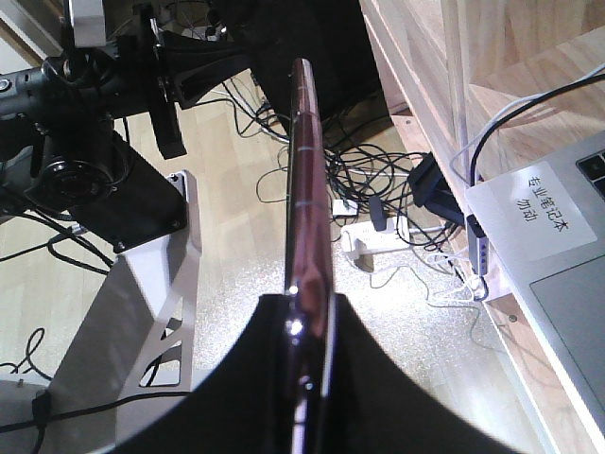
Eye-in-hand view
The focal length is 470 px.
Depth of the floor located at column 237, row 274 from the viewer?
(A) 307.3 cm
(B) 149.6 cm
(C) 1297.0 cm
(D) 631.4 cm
(B)

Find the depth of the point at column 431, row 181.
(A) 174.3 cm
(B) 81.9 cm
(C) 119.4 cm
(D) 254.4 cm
(C)

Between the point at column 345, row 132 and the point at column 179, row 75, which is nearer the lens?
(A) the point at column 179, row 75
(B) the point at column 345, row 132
(A)

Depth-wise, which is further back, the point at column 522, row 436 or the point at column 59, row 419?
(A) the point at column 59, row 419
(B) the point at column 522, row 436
(B)

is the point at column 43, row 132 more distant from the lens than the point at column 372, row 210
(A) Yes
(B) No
(B)

